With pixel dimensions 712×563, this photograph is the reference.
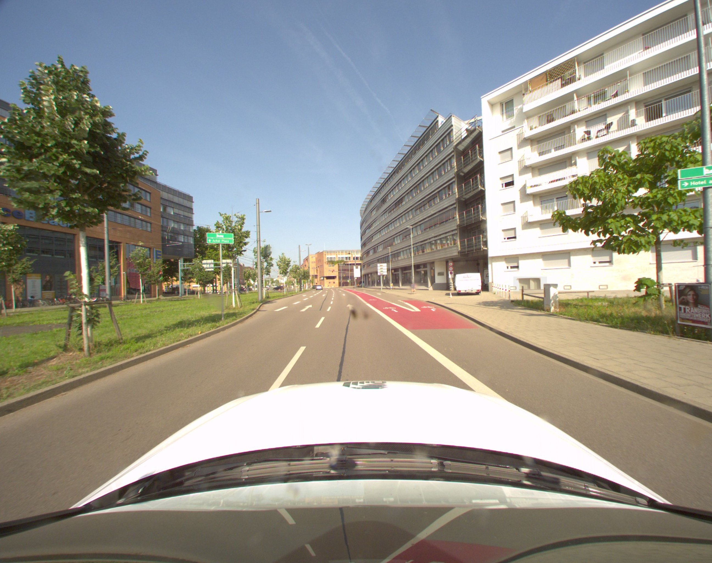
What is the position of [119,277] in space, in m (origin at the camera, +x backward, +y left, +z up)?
(-47.98, 43.45, 0.46)

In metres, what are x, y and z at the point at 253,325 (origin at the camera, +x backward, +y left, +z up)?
(-10.33, 4.16, -1.73)

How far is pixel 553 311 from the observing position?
10408 millimetres

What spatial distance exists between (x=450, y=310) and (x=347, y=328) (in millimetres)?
7755

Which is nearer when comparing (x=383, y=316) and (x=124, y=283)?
(x=383, y=316)

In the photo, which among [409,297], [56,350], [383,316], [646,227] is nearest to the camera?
[56,350]

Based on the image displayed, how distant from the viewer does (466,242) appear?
31.6 m

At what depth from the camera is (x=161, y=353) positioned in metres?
5.91

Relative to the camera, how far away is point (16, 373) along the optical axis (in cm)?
456

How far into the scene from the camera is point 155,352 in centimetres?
576

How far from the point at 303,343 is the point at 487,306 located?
1078 cm

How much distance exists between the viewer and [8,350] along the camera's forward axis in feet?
22.9

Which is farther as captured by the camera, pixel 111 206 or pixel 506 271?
pixel 506 271

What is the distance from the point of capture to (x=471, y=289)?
24848 millimetres

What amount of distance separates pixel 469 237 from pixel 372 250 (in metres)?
38.2

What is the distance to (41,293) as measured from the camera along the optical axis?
1425 inches

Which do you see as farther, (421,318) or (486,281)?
(486,281)

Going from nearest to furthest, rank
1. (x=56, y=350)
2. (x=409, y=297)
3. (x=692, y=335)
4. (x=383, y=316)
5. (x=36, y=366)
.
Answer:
1. (x=36, y=366)
2. (x=692, y=335)
3. (x=56, y=350)
4. (x=383, y=316)
5. (x=409, y=297)

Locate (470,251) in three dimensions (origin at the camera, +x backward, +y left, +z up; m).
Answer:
(-33.89, -13.89, 3.53)

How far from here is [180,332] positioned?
27.5ft

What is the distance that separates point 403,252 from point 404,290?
8933 mm

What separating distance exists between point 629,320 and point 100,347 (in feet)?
42.8

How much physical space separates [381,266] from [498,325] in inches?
1768
